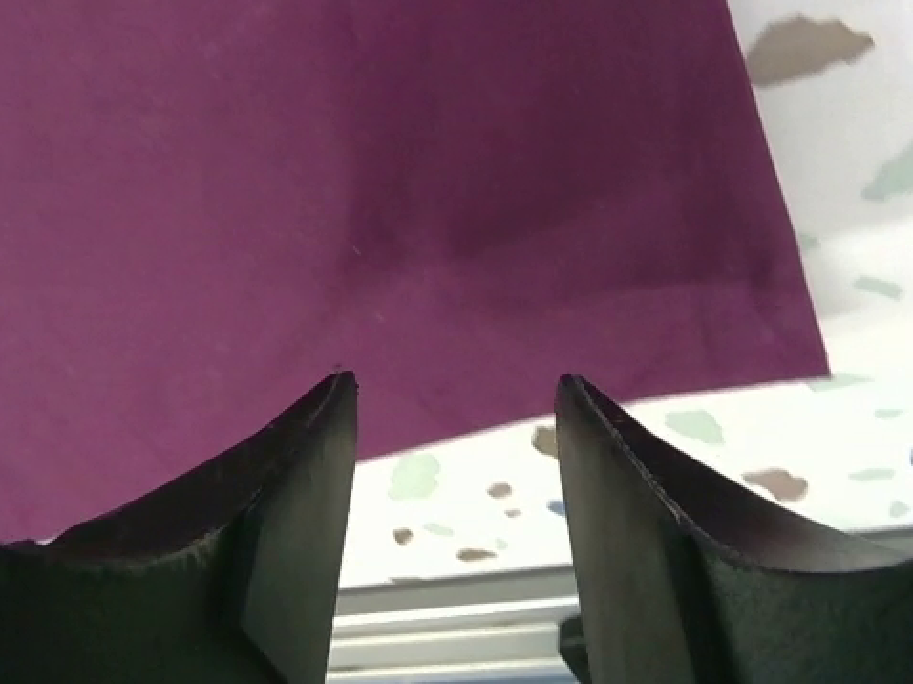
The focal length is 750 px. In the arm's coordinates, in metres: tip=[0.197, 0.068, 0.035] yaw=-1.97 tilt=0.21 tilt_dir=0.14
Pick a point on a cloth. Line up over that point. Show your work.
Cloth: pixel (256, 119)
Where the gripper would land: (469, 300)
Offset right in the picture ≈ -0.042 m
Offset up in the picture ≈ 0.043 m
Picture right, in the arm's axes = (cos(yaw), sin(yaw)) = (cos(-1.97), sin(-1.97)) = (-0.389, -0.921)
Picture up, in the arm's axes = (-sin(yaw), cos(yaw)) = (0.921, -0.389)
Move = offset right × picture right + offset up × picture up = -0.042 × (-0.389, -0.921) + 0.043 × (0.921, -0.389) = (0.056, 0.022) m
Goal = tip + move = (0.197, 0.068) + (0.056, 0.022) = (0.253, 0.090) m
Length of the move = √(0.056² + 0.022²) = 0.060 m
Lined up before moving (within 0.02 m)? 0.060 ≥ 0.02, so no
